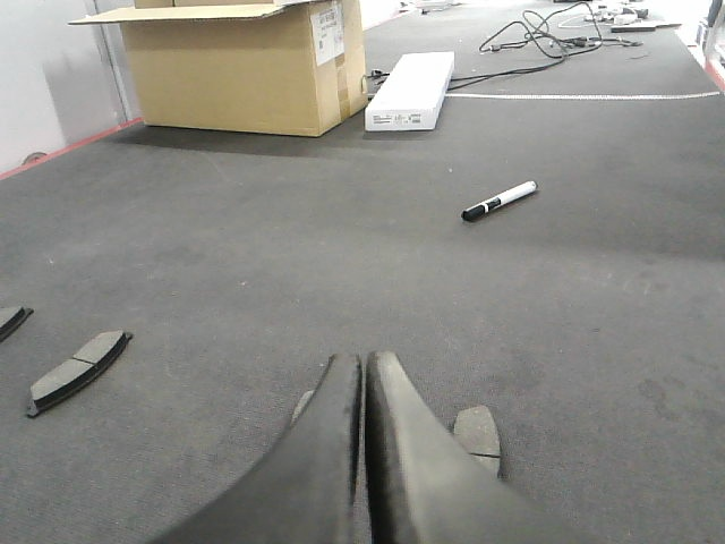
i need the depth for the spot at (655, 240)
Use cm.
66.5
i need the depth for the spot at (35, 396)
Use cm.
48.3
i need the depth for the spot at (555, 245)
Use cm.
67.4
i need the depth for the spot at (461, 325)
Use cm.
54.6
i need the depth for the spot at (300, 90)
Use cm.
108.6
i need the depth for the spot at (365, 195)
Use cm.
85.2
